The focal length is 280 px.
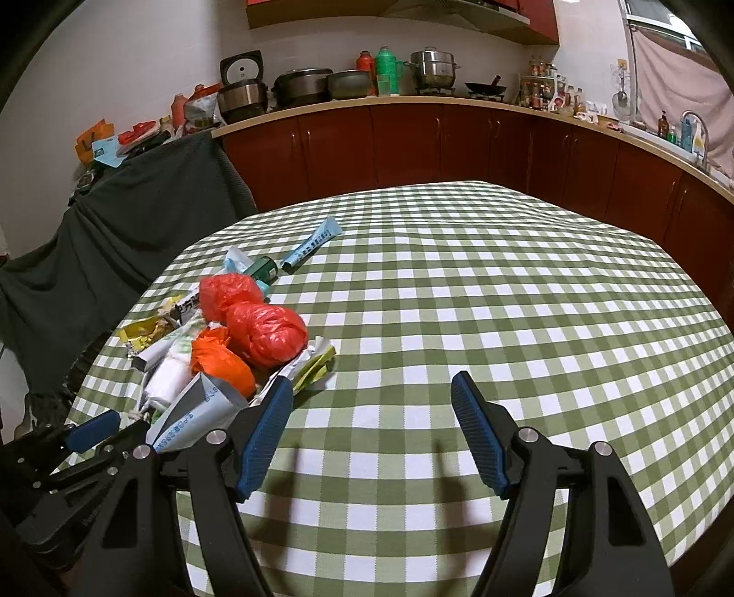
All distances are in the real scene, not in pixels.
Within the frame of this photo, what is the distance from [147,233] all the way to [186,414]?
4.594 ft

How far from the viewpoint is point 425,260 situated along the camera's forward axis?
26.8cm

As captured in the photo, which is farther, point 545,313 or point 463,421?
point 545,313

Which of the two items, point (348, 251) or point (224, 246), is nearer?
point (348, 251)

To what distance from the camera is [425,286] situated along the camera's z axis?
237 mm

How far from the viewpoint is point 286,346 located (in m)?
0.162

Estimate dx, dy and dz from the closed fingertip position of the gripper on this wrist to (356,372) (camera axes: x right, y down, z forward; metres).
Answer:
(-0.011, 0.004, 0.047)

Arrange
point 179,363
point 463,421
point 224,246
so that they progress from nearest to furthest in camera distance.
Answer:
1. point 463,421
2. point 179,363
3. point 224,246

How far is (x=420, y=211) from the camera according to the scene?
400mm

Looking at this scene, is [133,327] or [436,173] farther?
[436,173]

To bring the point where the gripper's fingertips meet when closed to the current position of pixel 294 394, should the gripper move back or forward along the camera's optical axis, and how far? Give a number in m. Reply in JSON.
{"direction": "forward", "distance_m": 0.028}

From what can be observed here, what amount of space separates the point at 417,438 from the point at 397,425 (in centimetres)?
1.3

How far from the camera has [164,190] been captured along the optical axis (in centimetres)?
94.9

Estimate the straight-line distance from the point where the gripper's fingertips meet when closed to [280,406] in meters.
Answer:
0.047

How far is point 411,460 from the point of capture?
0.129 metres

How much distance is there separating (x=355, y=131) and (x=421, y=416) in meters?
1.312

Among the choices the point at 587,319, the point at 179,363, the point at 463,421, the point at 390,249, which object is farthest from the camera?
the point at 390,249

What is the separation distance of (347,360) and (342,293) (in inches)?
2.85

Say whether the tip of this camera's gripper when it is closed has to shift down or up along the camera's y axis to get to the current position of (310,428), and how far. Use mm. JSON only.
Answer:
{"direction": "down", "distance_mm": 30}

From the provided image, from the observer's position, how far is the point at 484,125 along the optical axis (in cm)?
123.7

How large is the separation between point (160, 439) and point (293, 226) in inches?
14.01

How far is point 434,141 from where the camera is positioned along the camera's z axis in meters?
1.239

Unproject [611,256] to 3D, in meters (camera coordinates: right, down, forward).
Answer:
(0.305, -0.067, 0.258)

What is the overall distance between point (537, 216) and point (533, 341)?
301 mm

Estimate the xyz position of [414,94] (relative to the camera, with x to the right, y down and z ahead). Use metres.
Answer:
(0.262, -1.312, 1.350)

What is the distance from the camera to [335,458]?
0.432ft

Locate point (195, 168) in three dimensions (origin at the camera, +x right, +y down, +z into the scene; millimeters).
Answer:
(-788, -628, 967)
